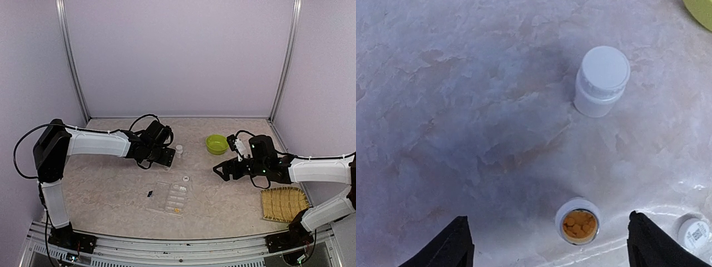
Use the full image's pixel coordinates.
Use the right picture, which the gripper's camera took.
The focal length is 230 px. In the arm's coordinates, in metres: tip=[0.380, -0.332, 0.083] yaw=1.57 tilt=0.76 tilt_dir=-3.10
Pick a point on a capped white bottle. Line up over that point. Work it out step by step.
Capped white bottle: pixel (601, 81)
Spot straight below the gripper: (553, 210)
Gap right in the image ≈ 0.030 m
Gap up in the image ≈ 0.075 m
Image right, in the arm's axes = (cos(yaw), sin(yaw)) = (cos(1.57), sin(1.57)) = (0.001, 1.000)
Image up, in the arm's axes = (-sin(yaw), cos(yaw)) = (-1.000, 0.001)
Move = gap right × image right + gap up × image up = 0.030 × (0.001, 1.000) + 0.075 × (-1.000, 0.001) = (-0.075, 0.030) m
New position = tip + move = (0.380, -0.332) + (-0.075, 0.030) = (0.305, -0.302) m
Length of the move = √((-0.075)² + 0.030²) = 0.081 m
Lined up already (within 0.02 m)? 0.081 ≥ 0.02, so no
